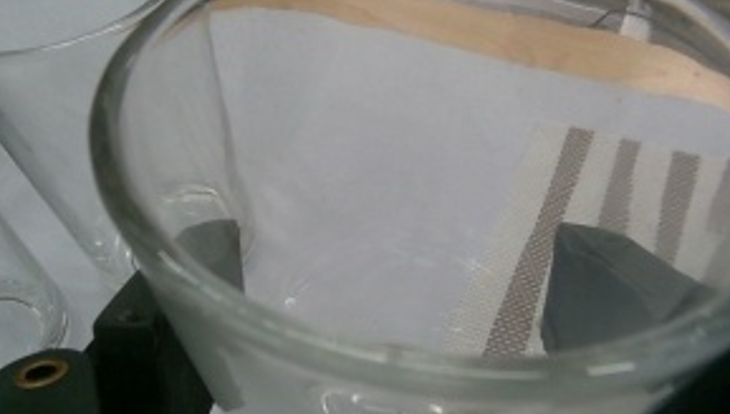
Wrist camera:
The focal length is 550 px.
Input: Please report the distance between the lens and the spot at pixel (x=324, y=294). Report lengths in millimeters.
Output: 171 millimeters
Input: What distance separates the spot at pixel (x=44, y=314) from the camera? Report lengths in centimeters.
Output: 17.3 centimeters
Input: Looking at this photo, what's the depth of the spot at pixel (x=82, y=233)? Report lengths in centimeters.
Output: 16.2 centimeters
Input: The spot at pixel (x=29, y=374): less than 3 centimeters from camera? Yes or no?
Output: No
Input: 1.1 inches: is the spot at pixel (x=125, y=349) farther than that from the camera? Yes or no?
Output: Yes
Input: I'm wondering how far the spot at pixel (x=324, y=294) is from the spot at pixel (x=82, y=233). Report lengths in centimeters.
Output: 7.6 centimeters
